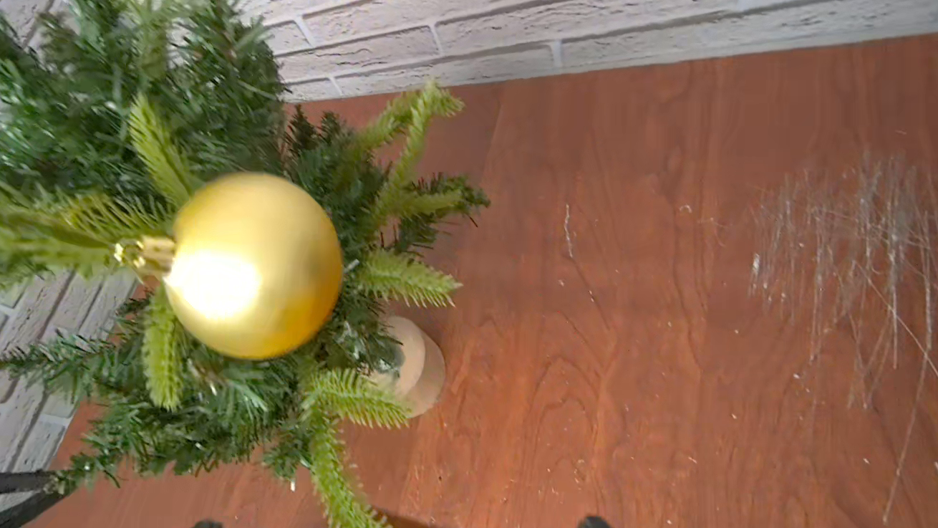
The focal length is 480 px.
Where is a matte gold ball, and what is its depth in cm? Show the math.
Location: (254, 279)
Opposite edges: (238, 357), (272, 175)
Size in pixels = sqrt((272 - 238)**2 + (357 - 175)**2) = 185 px
True size ~ 5.7 cm
Depth = focal length * true size / size in pixels = 480 * 5.7 / 185 = 14.8 cm
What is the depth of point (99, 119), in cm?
18.9
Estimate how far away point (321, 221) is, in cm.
16.6
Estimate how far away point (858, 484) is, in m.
0.29
